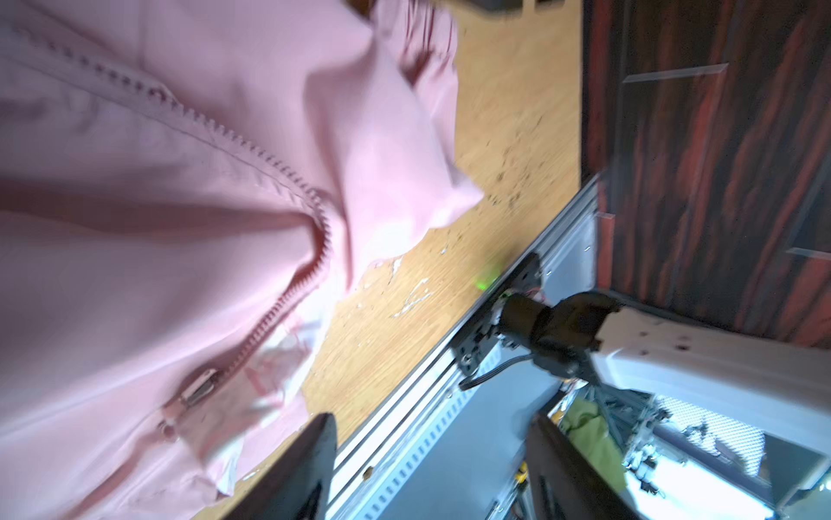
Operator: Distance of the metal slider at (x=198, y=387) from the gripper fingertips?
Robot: Approximately 14.1cm
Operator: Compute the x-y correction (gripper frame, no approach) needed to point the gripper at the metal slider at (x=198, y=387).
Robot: 12.4cm left, then 3.9cm down
